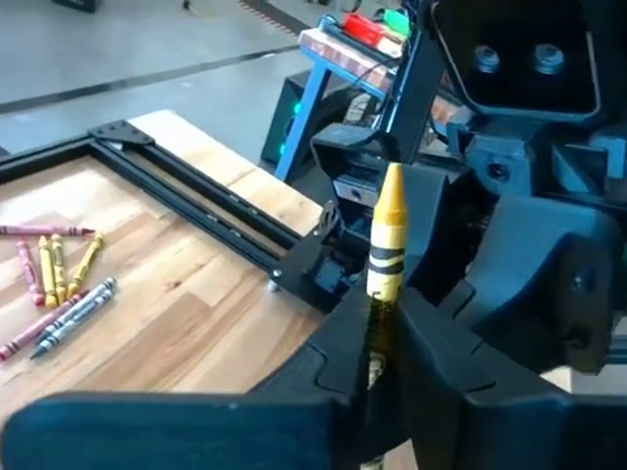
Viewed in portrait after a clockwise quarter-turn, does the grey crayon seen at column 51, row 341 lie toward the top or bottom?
top
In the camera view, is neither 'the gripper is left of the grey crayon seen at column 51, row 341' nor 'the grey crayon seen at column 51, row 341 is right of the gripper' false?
no
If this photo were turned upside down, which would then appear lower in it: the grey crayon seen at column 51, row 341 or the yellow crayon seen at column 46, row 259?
the yellow crayon
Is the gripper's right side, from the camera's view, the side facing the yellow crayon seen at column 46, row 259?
no
